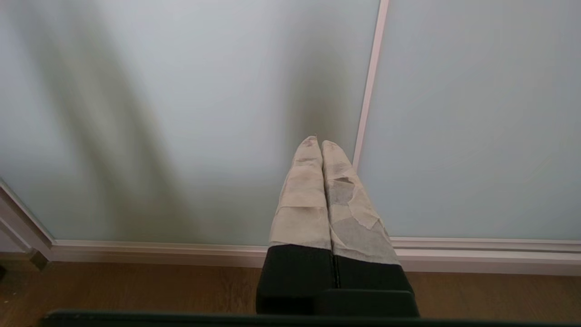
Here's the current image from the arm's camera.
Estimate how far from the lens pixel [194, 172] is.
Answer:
Looks like 24.6 inches.
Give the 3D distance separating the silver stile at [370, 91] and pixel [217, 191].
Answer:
15.3 inches or so.
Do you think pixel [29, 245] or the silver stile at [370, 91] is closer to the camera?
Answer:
The silver stile at [370, 91] is the nearer one.
